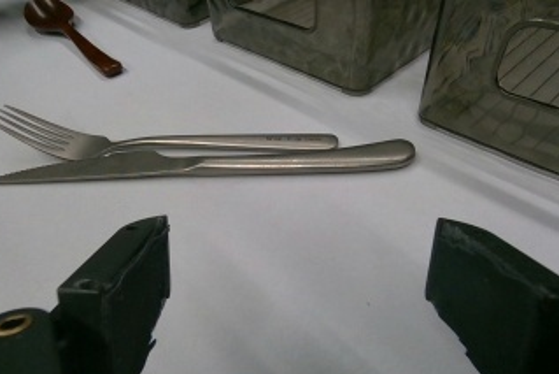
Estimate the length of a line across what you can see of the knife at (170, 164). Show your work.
Actual size ≈ 21.7 cm
Endpoints: (12, 172), (415, 153)
Size in the image = √((415 - 12)² + (172 - 153)²) = 403 px
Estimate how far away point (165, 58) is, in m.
0.296
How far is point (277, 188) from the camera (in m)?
0.184
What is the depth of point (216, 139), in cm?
21.1
